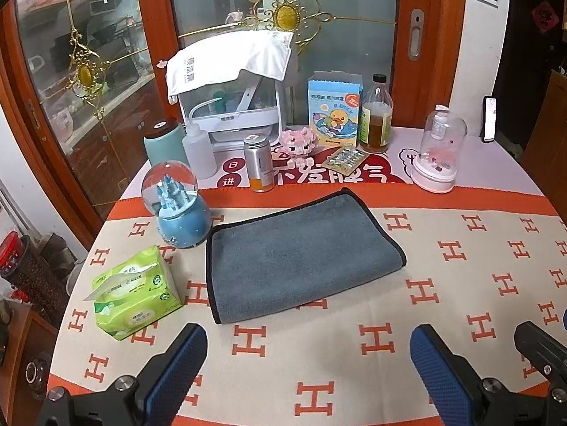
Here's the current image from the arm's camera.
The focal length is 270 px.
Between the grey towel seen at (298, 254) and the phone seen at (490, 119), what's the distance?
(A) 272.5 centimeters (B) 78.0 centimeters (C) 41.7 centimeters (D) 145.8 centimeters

B

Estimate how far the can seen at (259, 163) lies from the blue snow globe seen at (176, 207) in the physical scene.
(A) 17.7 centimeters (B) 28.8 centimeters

A

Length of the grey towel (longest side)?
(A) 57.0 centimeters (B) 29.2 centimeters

B

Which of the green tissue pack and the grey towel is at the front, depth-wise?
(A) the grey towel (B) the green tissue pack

B

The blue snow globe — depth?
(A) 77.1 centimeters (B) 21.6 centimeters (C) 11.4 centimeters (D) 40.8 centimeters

D

